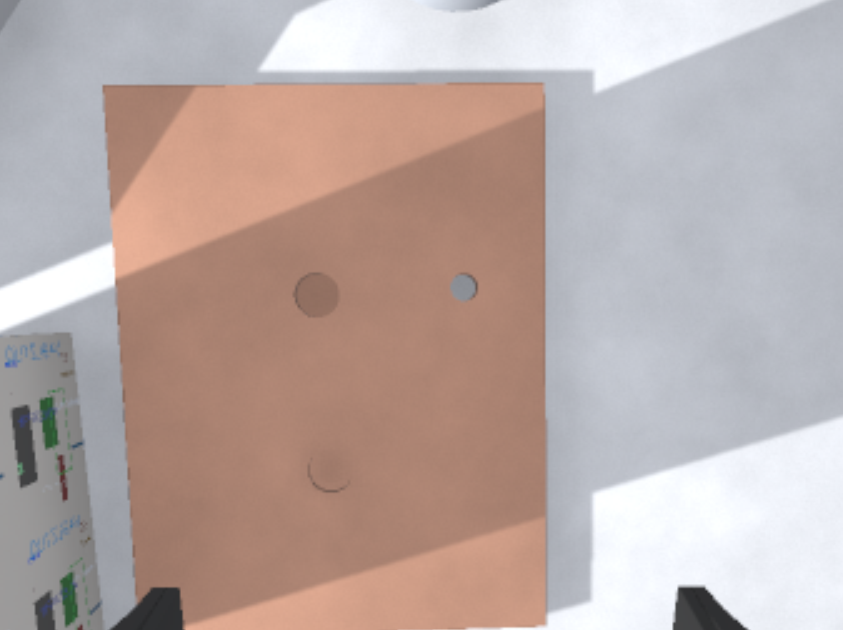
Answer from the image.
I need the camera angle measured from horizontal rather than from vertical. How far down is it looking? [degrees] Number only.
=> 89
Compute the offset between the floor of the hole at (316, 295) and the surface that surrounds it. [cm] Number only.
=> 0.5
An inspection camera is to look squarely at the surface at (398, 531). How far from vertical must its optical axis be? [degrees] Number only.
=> 0
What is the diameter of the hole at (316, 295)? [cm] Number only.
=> 1.6
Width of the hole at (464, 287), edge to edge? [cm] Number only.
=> 1.0
